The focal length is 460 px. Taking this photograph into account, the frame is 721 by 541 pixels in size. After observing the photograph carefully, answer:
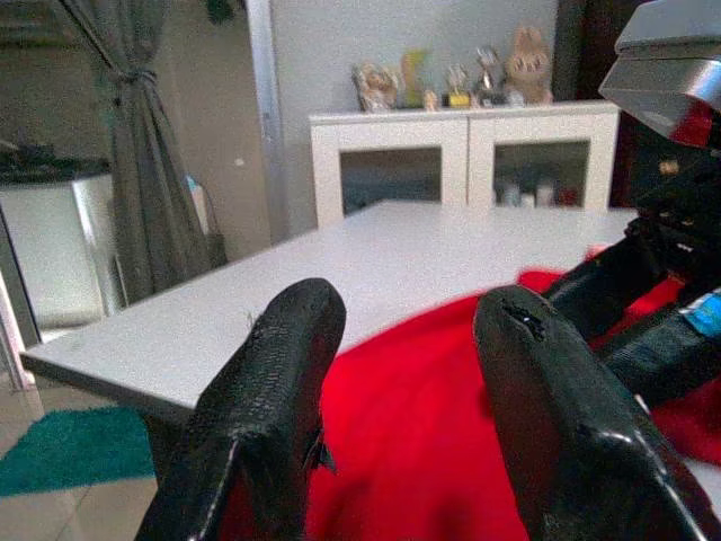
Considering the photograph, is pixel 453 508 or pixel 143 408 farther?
pixel 143 408

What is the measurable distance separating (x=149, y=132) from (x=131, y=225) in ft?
0.872

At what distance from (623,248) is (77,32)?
1395 mm

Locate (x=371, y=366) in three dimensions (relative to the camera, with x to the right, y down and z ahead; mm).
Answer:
(5, 58, 278)

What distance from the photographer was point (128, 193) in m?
1.235

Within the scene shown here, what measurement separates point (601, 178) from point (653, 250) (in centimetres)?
105.7

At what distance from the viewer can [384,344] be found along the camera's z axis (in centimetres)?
30.3

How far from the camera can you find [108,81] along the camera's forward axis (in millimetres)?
1175

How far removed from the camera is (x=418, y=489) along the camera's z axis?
0.189 metres

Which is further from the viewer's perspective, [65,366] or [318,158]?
[318,158]

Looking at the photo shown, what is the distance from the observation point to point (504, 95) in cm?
105.0

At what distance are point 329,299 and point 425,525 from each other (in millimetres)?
127

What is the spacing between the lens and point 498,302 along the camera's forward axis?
8.4 centimetres

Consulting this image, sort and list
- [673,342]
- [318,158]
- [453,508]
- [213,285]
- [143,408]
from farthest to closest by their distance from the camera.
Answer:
1. [318,158]
2. [213,285]
3. [143,408]
4. [453,508]
5. [673,342]

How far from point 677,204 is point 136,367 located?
0.327 m

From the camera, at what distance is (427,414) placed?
0.230 m

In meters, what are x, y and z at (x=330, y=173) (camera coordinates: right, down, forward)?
(-0.076, -0.229, 1.042)

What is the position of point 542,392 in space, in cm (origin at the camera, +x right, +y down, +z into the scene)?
(2.6, 1.7, 6.6)

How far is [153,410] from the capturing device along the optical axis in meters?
0.278

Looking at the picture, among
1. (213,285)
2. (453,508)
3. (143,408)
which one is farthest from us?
(213,285)

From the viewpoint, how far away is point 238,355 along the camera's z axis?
0.231ft

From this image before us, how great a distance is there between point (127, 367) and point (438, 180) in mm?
894

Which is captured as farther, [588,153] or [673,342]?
[588,153]
